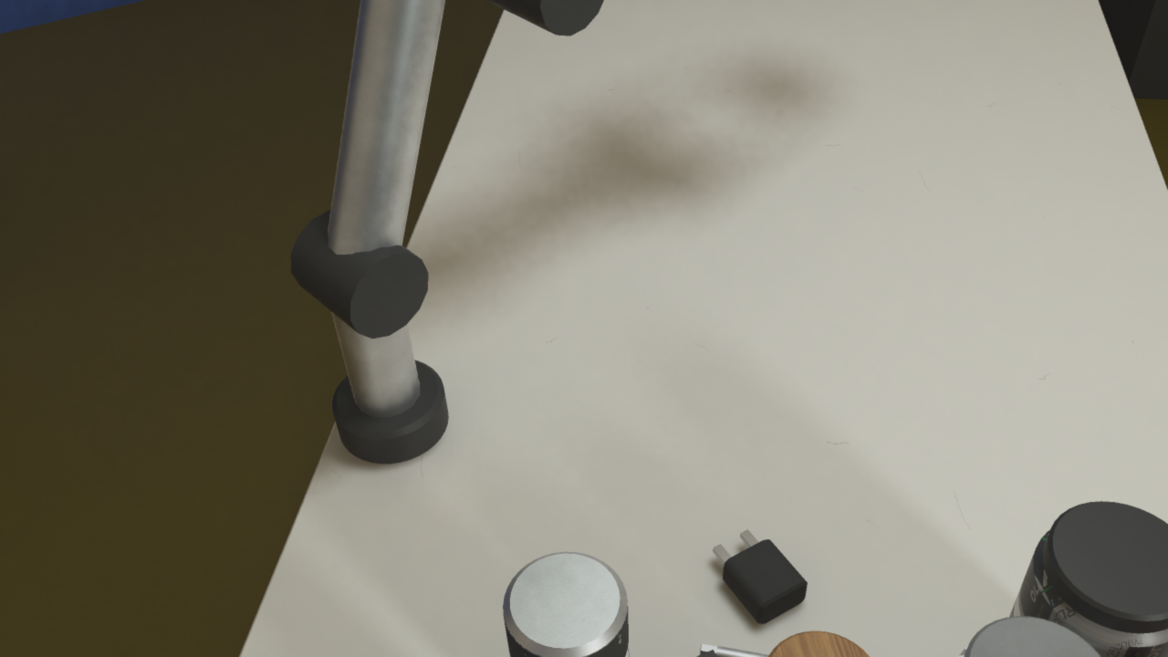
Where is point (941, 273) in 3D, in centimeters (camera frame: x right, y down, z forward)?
(30.0, -4.6, 96.0)

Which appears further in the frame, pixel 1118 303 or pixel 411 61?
pixel 1118 303

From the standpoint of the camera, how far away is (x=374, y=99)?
677 millimetres

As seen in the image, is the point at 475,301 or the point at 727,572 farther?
the point at 475,301

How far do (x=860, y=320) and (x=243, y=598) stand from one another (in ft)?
3.626

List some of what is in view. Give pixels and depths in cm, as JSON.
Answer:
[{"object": "charger", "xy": [762, 578], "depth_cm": 71.9}]

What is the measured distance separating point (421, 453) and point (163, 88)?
217.5cm

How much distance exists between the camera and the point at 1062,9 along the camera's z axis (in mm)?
1274

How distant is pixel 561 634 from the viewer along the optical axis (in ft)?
1.919

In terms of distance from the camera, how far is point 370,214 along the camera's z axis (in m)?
0.711

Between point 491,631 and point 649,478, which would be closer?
point 491,631

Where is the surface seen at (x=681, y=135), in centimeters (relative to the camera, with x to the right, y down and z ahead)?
(9.6, -19.0, 112.4)

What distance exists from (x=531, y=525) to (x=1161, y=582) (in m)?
0.392

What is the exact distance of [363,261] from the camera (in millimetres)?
717

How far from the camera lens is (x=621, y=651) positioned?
0.606 metres

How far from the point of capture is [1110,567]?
56.9cm

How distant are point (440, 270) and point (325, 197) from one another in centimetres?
145.4

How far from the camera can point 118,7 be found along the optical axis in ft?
9.906
